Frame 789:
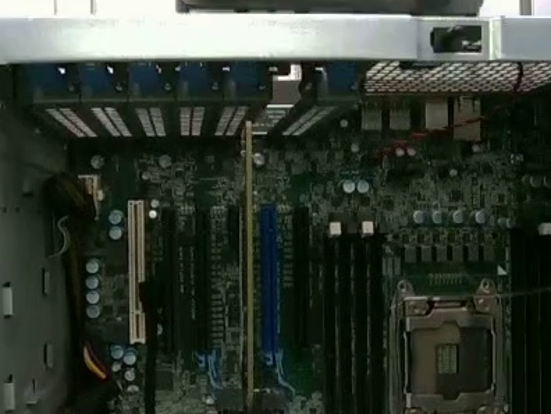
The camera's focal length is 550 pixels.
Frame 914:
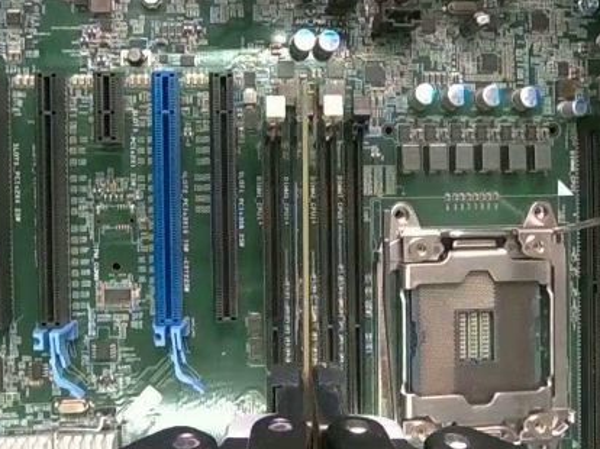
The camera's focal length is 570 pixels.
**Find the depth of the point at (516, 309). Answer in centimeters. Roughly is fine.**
23

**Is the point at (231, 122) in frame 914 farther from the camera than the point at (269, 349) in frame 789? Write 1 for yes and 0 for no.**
0

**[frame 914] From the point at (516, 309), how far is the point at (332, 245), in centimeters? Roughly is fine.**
8

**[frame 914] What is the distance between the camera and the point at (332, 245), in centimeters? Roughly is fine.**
22

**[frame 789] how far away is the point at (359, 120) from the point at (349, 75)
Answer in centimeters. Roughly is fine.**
11

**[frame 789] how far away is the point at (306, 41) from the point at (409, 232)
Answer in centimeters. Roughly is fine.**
19

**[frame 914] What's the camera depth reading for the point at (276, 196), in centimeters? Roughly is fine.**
21

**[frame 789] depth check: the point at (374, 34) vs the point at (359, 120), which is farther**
point at (359, 120)

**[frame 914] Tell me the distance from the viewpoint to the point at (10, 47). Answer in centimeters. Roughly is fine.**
20

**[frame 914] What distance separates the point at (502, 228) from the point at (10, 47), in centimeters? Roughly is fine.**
20

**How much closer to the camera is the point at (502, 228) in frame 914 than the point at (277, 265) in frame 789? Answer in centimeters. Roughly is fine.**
12

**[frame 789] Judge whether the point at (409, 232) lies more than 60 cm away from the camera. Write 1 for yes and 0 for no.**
0

